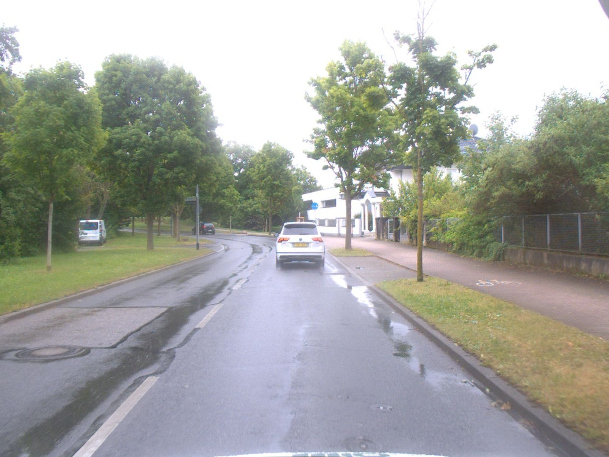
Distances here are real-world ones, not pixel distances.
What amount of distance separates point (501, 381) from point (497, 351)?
3.61ft

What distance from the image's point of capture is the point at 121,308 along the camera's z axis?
1236 cm

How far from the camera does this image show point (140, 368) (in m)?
6.79

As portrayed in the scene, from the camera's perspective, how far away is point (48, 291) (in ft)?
44.2

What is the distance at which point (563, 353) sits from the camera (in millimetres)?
6944

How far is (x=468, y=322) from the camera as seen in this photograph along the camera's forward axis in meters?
9.38

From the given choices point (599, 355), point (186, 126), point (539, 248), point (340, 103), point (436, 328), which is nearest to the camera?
point (599, 355)

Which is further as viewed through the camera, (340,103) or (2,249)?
(340,103)

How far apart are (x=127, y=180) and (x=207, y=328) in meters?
25.2

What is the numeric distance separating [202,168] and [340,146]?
8054 millimetres

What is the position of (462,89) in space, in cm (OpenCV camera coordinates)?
(367, -308, 1424)

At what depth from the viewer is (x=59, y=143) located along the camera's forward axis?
19781 mm

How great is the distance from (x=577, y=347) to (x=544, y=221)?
12.3 metres

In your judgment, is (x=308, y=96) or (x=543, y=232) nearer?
(x=543, y=232)

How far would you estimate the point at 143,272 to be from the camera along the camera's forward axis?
20250 millimetres

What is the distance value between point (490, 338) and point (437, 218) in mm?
26387

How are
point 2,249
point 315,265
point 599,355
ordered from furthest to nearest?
point 2,249, point 315,265, point 599,355

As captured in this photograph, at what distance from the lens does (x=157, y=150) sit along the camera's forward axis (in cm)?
3190

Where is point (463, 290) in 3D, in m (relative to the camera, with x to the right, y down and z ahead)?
(3.52, 1.31, 13.57)

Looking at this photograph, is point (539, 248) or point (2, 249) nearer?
point (539, 248)

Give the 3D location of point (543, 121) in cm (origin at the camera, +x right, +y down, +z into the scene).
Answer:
(665, -284, 1700)

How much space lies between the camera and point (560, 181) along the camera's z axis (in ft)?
49.1

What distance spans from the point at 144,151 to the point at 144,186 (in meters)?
2.16
